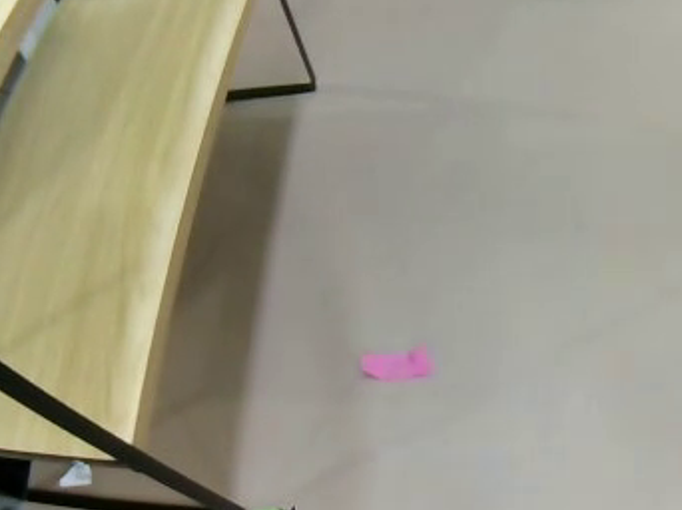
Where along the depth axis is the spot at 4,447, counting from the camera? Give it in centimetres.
That's 37.8 cm.
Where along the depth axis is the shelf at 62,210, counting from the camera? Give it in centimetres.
That's 45.7 cm.
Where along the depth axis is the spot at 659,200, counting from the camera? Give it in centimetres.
That's 53.5 cm.
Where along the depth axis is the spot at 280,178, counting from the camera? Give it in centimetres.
That's 63.8 cm.
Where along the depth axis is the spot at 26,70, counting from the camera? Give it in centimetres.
That's 55.6 cm.
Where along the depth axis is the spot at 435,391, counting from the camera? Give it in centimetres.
That's 50.0 cm.
